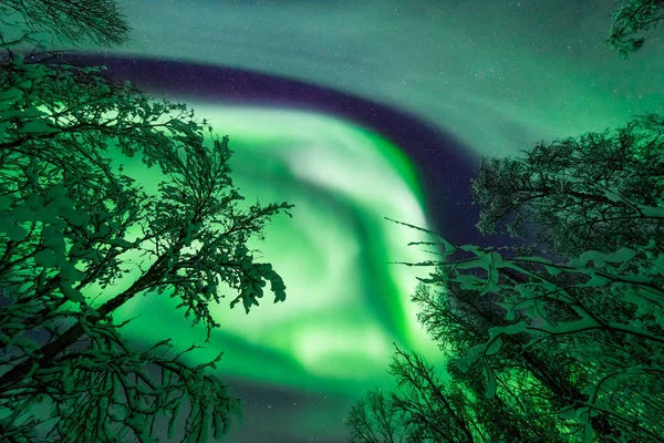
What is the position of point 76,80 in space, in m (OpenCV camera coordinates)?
(-3.13, -1.73, 3.49)

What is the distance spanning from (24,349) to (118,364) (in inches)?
24.8

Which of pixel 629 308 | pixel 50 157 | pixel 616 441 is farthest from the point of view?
pixel 629 308

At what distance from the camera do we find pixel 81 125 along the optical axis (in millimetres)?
2988

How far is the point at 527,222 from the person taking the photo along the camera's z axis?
29.1ft

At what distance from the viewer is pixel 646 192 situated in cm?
507

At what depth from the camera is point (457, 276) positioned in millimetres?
1519

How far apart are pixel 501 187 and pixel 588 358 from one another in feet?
21.9

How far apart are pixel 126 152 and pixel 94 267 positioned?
1847 millimetres

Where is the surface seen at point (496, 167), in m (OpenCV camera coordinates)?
(4.94, -1.61, 8.55)

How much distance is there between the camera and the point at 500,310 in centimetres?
1012

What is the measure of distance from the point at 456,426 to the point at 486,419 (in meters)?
0.90

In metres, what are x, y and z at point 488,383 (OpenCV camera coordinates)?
(0.83, 0.86, 1.51)

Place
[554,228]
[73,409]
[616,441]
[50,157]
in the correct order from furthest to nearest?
[554,228], [50,157], [73,409], [616,441]

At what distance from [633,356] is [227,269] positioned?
3.87 m

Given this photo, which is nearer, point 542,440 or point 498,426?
point 542,440

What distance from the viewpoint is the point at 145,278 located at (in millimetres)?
4148

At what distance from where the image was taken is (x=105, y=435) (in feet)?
6.78

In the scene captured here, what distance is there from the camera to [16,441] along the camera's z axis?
1758 mm

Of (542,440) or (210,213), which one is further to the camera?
(210,213)

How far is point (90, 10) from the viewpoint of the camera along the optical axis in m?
4.26

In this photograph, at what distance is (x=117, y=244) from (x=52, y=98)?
120 inches

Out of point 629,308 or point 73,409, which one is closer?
point 73,409
